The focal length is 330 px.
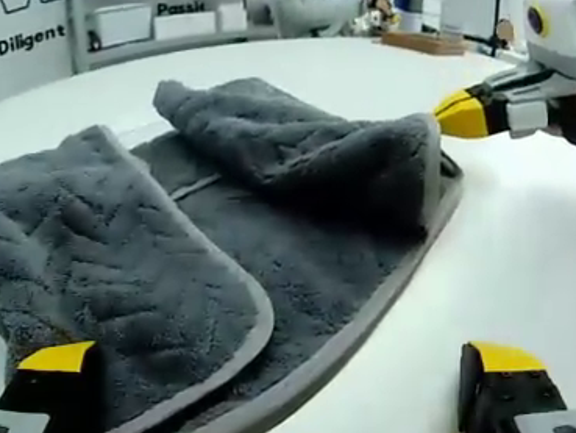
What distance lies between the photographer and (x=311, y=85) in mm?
489

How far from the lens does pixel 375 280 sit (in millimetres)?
161

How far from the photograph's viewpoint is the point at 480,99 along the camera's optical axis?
211 millimetres

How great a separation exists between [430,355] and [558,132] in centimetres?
22.1

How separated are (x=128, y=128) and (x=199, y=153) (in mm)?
150

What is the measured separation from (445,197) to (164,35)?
91.19 inches

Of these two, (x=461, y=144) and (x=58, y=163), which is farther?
(x=461, y=144)

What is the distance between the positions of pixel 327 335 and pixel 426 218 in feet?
0.320

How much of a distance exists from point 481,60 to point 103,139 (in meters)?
1.510

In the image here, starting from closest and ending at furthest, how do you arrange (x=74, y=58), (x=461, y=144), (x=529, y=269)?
(x=529, y=269) → (x=461, y=144) → (x=74, y=58)

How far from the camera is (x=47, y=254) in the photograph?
0.118 meters

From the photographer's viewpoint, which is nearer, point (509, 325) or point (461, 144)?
point (509, 325)

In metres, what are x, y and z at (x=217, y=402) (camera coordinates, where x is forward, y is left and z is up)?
(0.105, 0.025, -0.067)

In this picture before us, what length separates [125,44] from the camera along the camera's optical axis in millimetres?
1766

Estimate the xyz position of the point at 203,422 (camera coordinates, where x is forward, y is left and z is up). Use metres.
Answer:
(0.097, 0.029, -0.072)

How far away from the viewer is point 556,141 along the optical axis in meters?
0.364

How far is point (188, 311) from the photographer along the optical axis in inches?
5.06

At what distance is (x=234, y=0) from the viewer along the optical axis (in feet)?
7.529

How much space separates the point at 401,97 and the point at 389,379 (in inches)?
17.10

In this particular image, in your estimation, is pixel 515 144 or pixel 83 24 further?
pixel 83 24

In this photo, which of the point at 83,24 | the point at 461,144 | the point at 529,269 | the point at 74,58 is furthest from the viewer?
the point at 74,58

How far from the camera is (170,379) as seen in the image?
10.5cm

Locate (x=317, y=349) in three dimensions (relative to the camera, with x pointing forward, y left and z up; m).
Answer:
(0.127, -0.012, -0.054)
